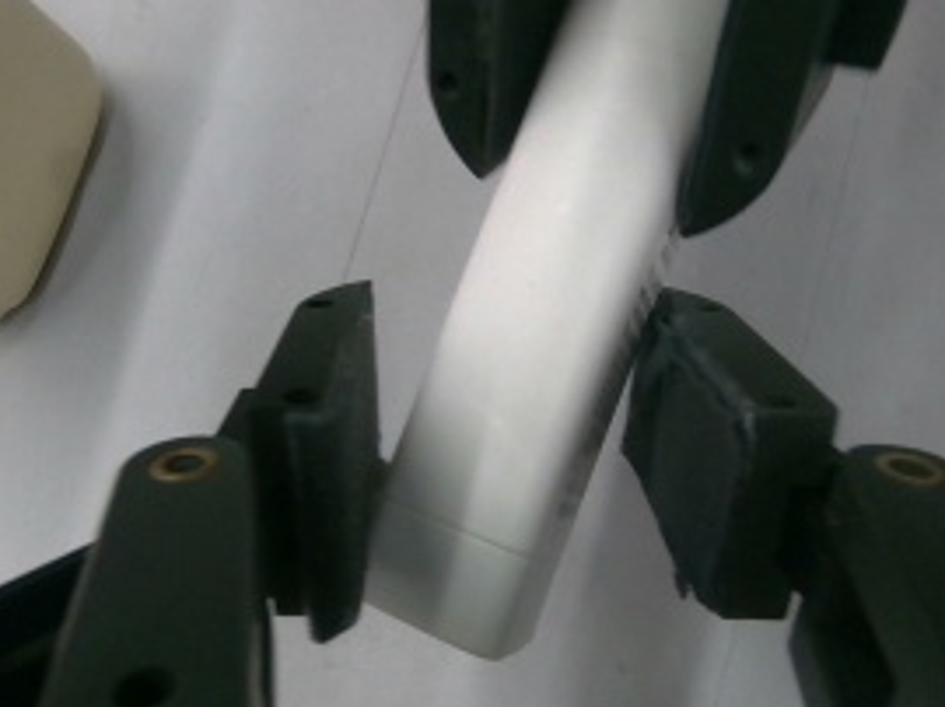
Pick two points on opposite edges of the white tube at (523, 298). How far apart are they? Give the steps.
Real size ~ 2.0 cm
Opposite edges: (464, 277), (631, 338)
Apparent size = sqrt((631 - 464)**2 + (338 - 277)**2) = 178 px
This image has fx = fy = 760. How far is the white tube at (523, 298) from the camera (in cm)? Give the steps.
Distance from the camera = focal length * real size / apparent size = 760 * 2.0 / 178 = 8.5 cm
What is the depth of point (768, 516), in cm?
7.1
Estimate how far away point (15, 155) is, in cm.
17.4
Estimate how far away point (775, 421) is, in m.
0.068
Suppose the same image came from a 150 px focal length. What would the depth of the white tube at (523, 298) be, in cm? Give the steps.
Distance from the camera = focal length * real size / apparent size = 150 * 2.0 / 178 = 1.7 cm
